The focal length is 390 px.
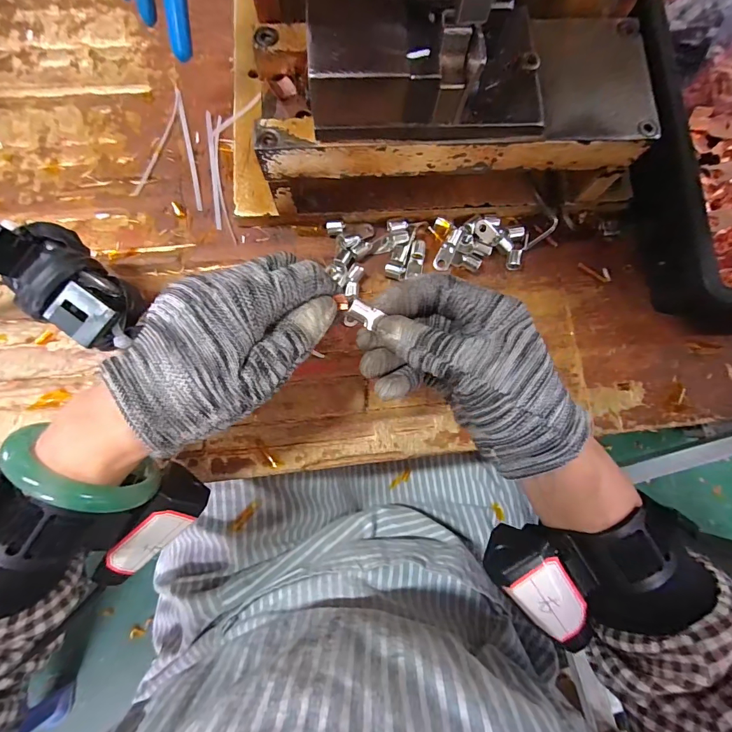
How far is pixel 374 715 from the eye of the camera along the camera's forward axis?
160 mm

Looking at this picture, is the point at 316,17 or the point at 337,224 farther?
the point at 337,224

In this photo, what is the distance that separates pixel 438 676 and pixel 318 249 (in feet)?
0.903

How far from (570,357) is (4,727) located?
1.306ft

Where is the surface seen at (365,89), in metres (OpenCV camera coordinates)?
(0.000, -0.137, 0.193)

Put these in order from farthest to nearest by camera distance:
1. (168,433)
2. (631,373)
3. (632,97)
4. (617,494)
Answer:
(631,373) > (632,97) > (617,494) > (168,433)

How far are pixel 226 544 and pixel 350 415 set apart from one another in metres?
0.181

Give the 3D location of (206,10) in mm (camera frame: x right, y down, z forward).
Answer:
(-135, -301, 330)

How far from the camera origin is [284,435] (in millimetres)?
276

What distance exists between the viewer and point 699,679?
7.12 inches

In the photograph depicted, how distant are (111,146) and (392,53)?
0.246 meters

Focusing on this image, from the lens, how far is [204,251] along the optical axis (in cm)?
29.7

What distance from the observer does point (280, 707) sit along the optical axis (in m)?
0.165

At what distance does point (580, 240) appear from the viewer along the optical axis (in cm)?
30.3

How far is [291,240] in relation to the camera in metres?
0.302

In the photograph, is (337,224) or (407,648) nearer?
(407,648)

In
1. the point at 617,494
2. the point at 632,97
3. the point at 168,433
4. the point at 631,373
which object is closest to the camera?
the point at 168,433

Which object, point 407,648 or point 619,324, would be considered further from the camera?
point 619,324

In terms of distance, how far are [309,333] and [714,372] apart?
0.308 m

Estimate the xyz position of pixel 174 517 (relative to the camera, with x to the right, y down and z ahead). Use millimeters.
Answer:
(-107, 85, 218)

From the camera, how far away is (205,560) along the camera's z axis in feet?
1.166

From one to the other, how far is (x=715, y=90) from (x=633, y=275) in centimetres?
15.8

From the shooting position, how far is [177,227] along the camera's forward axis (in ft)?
0.978
